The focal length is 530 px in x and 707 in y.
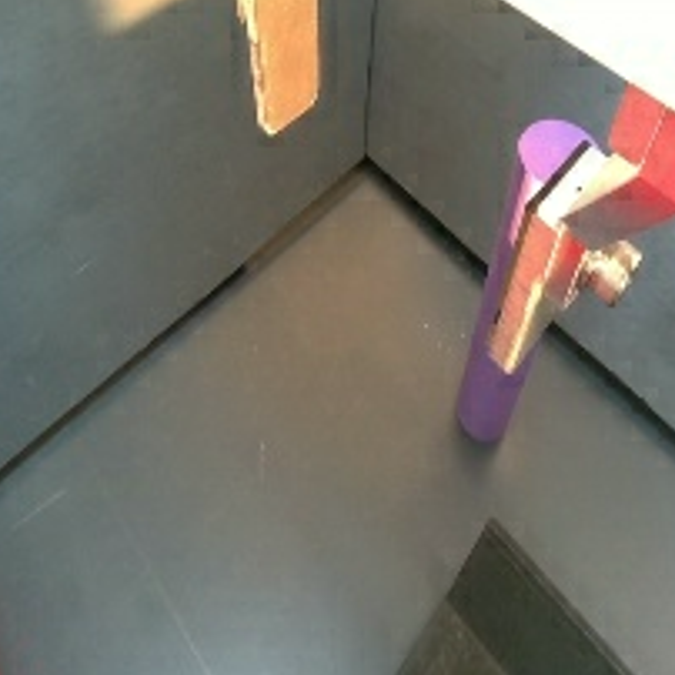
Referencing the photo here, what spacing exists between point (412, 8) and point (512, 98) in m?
0.096

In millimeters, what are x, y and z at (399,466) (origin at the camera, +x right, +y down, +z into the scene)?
(36, 56, 306)

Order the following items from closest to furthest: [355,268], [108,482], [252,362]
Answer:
[108,482]
[252,362]
[355,268]

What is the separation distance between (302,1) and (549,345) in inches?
10.81

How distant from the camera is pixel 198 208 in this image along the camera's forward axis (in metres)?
0.346

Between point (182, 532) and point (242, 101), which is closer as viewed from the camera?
point (182, 532)

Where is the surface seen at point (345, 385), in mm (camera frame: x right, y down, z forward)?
(5, 23, 329)

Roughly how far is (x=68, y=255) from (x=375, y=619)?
23.3 cm

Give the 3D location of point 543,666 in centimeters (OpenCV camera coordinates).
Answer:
(9.5, 11.4, 24.0)

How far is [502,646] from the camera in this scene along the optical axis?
251 mm

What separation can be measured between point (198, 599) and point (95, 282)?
15.3 cm

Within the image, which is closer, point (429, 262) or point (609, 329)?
point (609, 329)

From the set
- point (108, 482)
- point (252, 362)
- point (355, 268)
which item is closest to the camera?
point (108, 482)

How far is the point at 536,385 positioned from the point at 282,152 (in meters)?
0.210

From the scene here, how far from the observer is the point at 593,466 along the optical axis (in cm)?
30.2

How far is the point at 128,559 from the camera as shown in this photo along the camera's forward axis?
0.936ft

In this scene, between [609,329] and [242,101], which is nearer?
[609,329]

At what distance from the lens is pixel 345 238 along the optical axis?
1.257ft

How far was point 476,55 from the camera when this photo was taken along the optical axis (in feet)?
1.173

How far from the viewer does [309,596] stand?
0.903 ft

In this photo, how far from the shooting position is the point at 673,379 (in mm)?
297

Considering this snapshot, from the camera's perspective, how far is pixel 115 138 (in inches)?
12.51

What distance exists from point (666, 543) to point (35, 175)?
1.264 ft
